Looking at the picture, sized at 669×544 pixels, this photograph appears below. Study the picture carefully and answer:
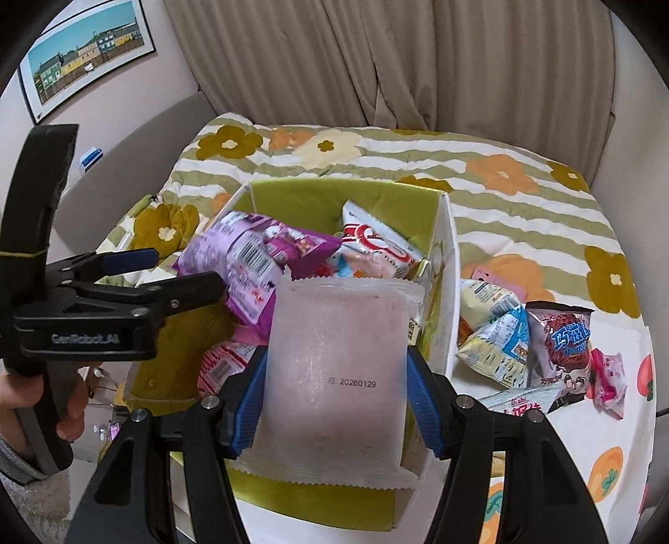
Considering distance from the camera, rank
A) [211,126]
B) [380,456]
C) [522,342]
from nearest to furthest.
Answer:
[380,456]
[522,342]
[211,126]

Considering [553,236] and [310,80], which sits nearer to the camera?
[553,236]

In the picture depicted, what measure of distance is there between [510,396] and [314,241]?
220mm

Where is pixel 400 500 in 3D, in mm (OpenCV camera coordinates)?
(40, 132, 113)

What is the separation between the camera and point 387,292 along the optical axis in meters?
0.119

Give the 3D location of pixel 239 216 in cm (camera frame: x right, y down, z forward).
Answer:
(-8.4, -6.0, 20.8)

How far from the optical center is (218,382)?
0.627ft

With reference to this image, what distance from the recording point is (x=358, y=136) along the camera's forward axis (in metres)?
0.903

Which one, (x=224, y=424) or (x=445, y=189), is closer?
(x=224, y=424)

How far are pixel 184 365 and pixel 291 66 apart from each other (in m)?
1.342

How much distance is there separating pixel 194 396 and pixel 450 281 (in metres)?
0.289

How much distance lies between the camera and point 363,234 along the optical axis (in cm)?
26.8

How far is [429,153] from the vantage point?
0.812m

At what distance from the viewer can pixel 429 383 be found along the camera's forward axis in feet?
0.275

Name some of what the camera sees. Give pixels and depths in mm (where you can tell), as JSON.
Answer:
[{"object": "green-lined white box", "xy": [443, 234], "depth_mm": 230}, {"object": "white fruit-print cloth", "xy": [627, 419]}, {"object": "purple snack bag", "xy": [251, 260], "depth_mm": 192}, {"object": "frosted pale pink packet", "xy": [335, 377], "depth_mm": 94}]

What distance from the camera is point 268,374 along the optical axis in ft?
0.312

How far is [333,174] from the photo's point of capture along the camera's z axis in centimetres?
82.0

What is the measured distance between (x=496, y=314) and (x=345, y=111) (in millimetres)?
1262
